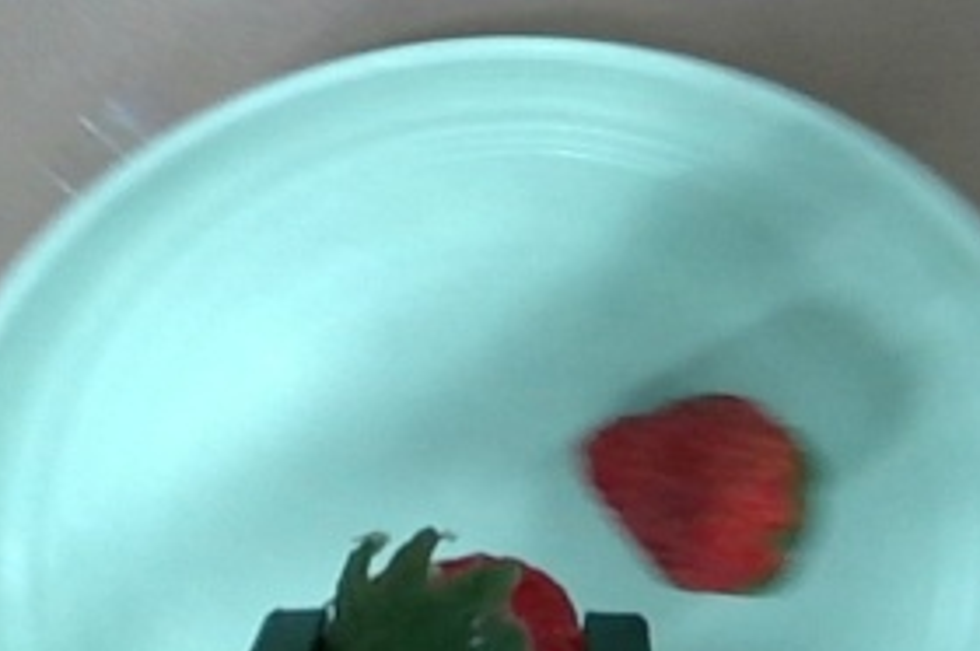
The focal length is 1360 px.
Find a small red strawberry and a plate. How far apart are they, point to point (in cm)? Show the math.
Small red strawberry: at (701, 477), depth ≈ 21.0 cm
Plate: at (351, 313), depth ≈ 22.3 cm
Difference across the image ≈ 6.1 cm
Depth difference = 22.3 - 21.0 = 1.3 cm
Distance = sqrt(difference across the image^2 + depth difference^2) = sqrt(6.1^2 + 1.3^2) = 6.2 cm
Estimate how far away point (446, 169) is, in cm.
21.6
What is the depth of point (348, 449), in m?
0.228
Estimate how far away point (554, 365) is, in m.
0.227
